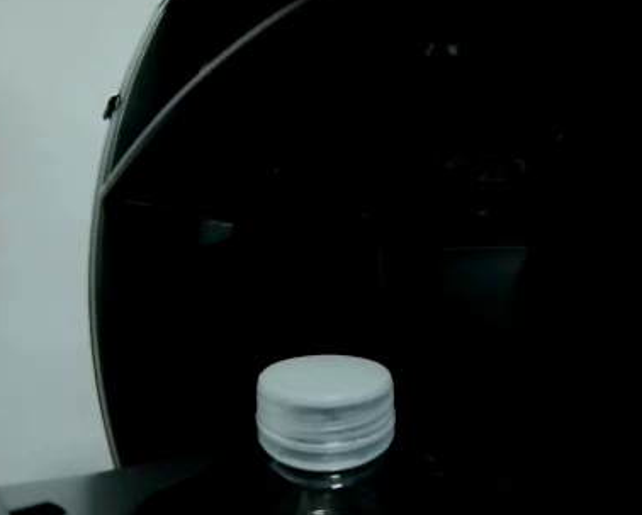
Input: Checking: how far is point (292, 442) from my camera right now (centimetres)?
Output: 6.4 cm
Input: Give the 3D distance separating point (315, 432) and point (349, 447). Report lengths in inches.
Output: 0.5 in
